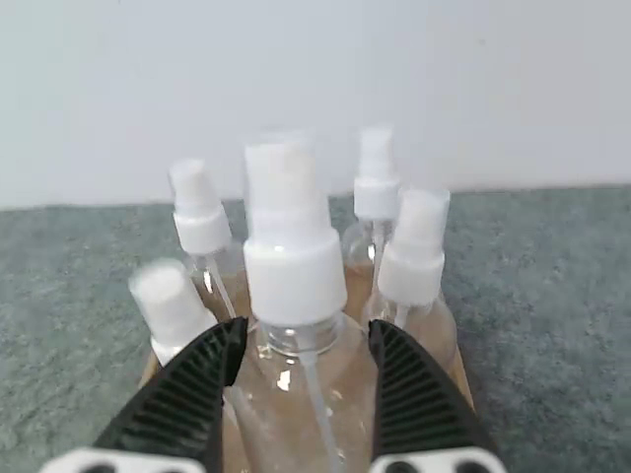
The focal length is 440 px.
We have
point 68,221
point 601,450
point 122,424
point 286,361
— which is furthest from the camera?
point 68,221

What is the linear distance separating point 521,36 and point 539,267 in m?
0.164

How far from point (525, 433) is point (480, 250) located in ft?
0.455

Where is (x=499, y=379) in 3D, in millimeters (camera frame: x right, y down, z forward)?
(98, 81, 254)

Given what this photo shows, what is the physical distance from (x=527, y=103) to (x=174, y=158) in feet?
0.986

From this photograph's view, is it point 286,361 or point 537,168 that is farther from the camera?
point 537,168

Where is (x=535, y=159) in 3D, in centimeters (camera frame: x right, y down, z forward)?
(17.5, -6.6, 37.3)

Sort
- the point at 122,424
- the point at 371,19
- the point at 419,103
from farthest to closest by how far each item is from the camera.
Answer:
1. the point at 419,103
2. the point at 371,19
3. the point at 122,424

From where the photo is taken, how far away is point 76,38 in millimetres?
344

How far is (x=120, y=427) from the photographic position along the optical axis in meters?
0.079

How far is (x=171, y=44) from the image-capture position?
34.0cm

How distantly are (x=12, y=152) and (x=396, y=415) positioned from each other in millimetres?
459

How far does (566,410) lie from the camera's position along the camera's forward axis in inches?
9.26

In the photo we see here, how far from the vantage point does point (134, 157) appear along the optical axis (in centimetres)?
40.6

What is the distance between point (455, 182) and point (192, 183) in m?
0.271

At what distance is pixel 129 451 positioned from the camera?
2.89 inches

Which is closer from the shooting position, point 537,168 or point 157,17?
point 157,17

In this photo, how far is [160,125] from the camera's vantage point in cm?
38.4

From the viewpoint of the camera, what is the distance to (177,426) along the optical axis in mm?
82

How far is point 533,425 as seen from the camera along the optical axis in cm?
23.2

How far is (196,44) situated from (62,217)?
0.220 metres

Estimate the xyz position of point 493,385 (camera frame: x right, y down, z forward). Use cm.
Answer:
(9.4, 8.3, 25.1)

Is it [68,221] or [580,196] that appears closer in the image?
[580,196]
